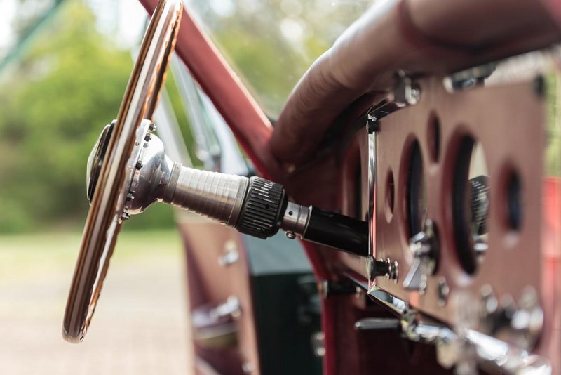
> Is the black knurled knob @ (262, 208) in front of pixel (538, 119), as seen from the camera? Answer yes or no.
No
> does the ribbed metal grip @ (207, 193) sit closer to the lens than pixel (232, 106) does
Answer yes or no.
Yes
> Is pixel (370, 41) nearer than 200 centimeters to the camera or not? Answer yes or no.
Yes
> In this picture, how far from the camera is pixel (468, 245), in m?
0.97
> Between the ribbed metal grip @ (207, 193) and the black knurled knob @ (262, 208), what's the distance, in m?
0.07
